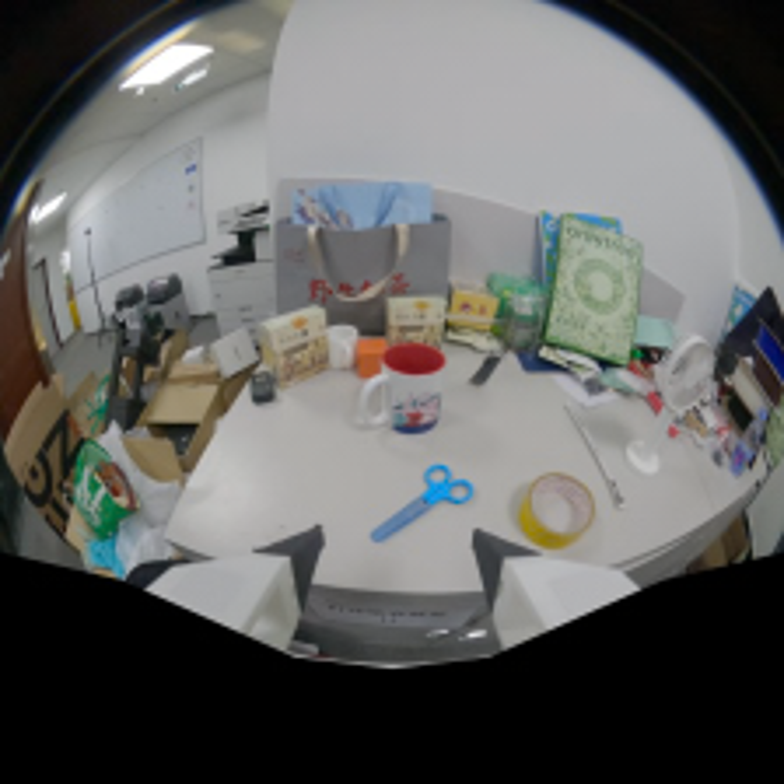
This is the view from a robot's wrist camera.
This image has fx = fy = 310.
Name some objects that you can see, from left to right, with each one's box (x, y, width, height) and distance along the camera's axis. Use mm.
brown cardboard box: [136, 382, 88, 90]; 714 mm
gray printer: [147, 273, 42, 59]; 2150 mm
brown cardboard box: [168, 360, 52, 25]; 825 mm
beige box: [259, 304, 70, 84]; 457 mm
gray paper bag: [276, 214, 176, 122]; 495 mm
white mug: [326, 326, 31, 45]; 498 mm
white mug: [357, 343, 87, 91]; 353 mm
orange cube: [357, 340, 31, 38]; 464 mm
blue scissors: [371, 466, 101, 76]; 329 mm
beige box: [385, 298, 63, 48]; 506 mm
green snack bag: [486, 273, 60, 63]; 575 mm
yellow tape roll: [518, 472, 77, 78]; 299 mm
green book: [542, 214, 102, 150]; 492 mm

